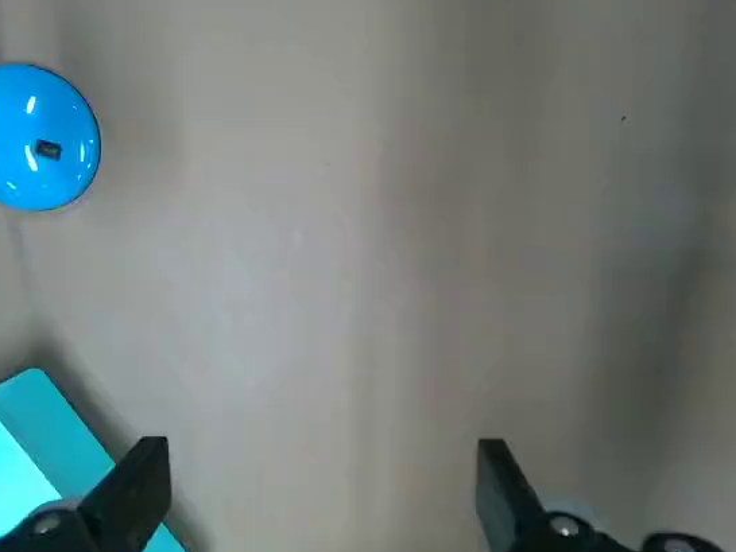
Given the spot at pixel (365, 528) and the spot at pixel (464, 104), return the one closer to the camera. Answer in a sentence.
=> Weighing the spot at pixel (365, 528) against the spot at pixel (464, 104) for camera distance, the nearer is the spot at pixel (464, 104).
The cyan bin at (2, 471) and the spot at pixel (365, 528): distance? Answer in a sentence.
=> The direct distance between the cyan bin at (2, 471) and the spot at pixel (365, 528) works out to 417 mm.
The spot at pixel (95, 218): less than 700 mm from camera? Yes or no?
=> Yes.
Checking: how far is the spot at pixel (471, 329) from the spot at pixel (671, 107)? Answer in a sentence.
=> The 3D distance between the spot at pixel (471, 329) and the spot at pixel (671, 107) comes to 304 mm.
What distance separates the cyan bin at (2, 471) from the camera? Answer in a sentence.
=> The cyan bin at (2, 471) lies at roughly 566 mm from the camera.
